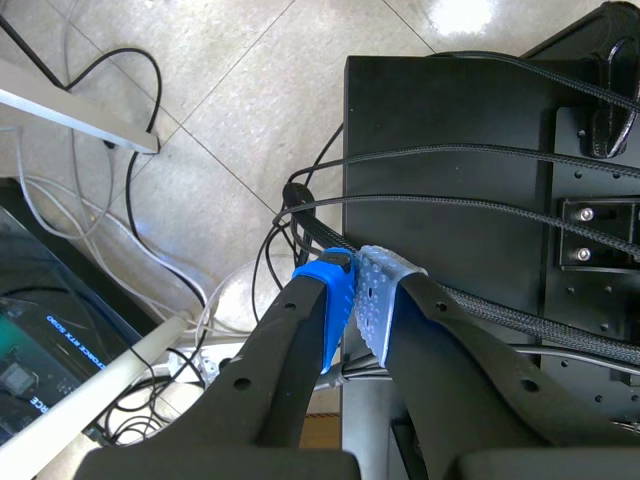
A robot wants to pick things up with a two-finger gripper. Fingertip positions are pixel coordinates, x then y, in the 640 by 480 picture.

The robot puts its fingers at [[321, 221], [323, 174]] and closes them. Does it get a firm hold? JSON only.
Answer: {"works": false, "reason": "slips"}

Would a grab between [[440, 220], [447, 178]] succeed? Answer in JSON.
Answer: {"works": true}

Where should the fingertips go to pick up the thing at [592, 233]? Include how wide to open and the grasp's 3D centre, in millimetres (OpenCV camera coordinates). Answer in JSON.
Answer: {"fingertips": [[440, 220], [446, 178]], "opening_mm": 26, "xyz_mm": [76, -30, 247]}

